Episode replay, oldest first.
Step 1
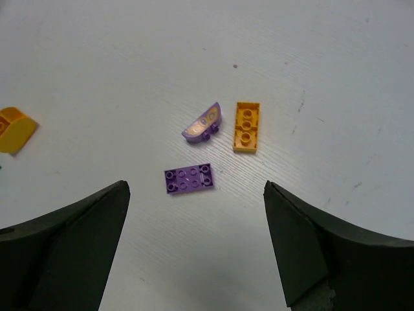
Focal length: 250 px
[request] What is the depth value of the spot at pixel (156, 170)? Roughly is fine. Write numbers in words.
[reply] thirty-six centimetres
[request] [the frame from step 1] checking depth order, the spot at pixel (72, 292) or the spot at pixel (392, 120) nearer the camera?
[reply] the spot at pixel (72, 292)
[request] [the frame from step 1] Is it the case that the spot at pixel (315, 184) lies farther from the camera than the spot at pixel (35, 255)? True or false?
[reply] true
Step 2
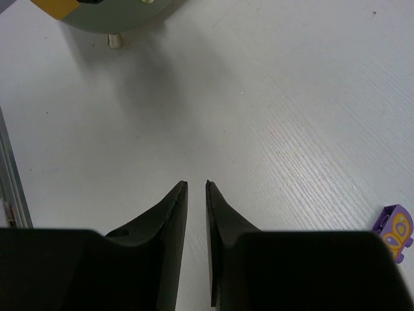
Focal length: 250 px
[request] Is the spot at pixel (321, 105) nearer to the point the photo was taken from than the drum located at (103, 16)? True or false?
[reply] true
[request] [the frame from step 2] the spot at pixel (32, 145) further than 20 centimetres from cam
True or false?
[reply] true
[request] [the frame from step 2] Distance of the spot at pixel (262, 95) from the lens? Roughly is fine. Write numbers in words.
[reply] thirty-one centimetres
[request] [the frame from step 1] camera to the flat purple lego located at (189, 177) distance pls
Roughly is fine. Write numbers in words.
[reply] thirty-four centimetres
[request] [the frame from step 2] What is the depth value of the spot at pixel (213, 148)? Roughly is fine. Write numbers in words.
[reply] thirty-one centimetres
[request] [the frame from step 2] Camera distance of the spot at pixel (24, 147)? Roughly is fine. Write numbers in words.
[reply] forty-one centimetres
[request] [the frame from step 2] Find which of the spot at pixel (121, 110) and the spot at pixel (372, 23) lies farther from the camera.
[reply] the spot at pixel (121, 110)
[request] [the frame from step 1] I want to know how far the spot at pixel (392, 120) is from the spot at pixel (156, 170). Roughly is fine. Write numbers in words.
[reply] thirty-three centimetres
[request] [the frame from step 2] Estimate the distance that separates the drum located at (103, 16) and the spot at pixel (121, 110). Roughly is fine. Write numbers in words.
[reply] twelve centimetres
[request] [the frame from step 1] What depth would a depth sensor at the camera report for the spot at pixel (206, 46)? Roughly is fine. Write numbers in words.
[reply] thirty-eight centimetres
